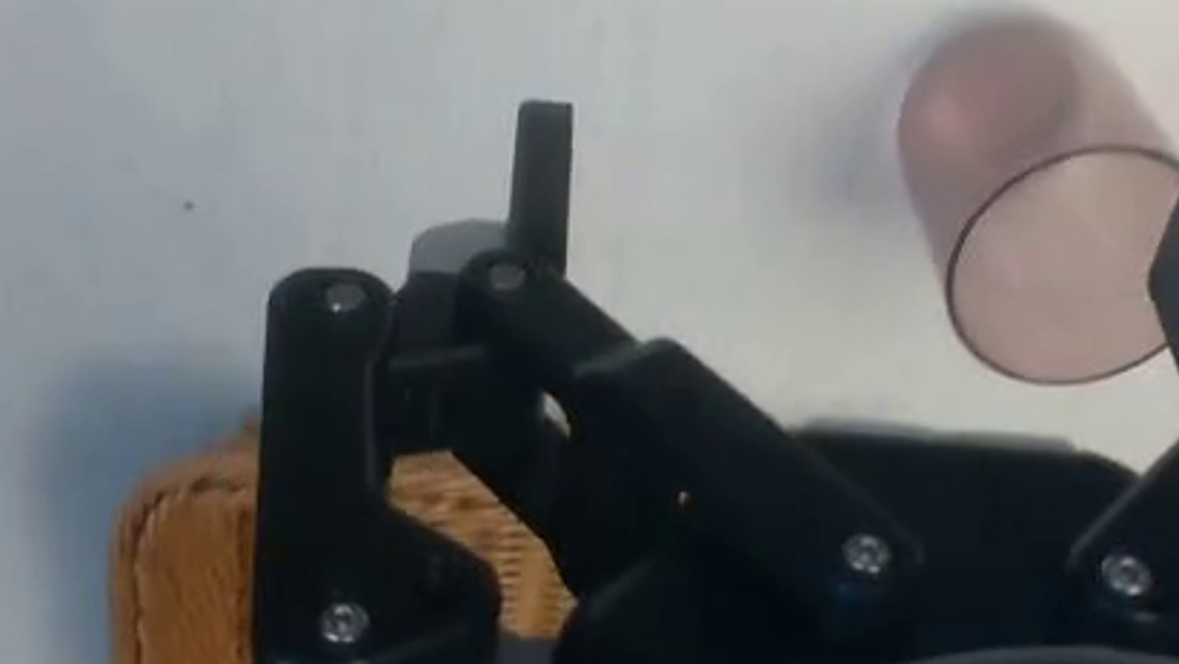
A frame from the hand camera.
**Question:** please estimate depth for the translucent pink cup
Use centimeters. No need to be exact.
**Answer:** 42

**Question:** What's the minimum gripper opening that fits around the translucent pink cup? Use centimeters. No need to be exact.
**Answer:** 6

